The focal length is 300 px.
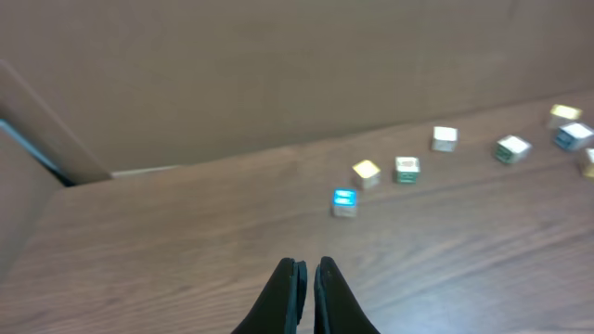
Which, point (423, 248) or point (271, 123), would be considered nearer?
point (423, 248)

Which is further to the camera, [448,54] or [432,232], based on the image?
[448,54]

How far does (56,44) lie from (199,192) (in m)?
0.317

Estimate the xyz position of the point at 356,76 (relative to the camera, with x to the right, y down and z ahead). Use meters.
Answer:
(0.101, -0.157, 0.518)

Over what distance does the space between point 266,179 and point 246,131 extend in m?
0.114

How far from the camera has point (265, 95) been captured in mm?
536

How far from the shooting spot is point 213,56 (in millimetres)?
480

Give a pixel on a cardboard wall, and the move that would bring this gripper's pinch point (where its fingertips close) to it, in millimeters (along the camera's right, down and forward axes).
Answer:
(279,74), offset (-29, -191, 413)

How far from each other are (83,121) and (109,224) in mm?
208

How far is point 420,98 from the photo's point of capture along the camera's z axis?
55.9 centimetres

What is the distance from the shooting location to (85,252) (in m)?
0.498

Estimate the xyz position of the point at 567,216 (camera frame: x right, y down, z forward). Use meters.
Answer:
(0.376, 0.068, 0.415)

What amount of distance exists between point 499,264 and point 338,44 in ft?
1.265

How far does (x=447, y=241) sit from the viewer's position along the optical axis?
16.44 inches

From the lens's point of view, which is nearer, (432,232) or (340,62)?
(432,232)

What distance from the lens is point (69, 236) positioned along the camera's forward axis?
527 mm

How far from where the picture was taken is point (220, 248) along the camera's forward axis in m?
0.466

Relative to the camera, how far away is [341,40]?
0.469 m
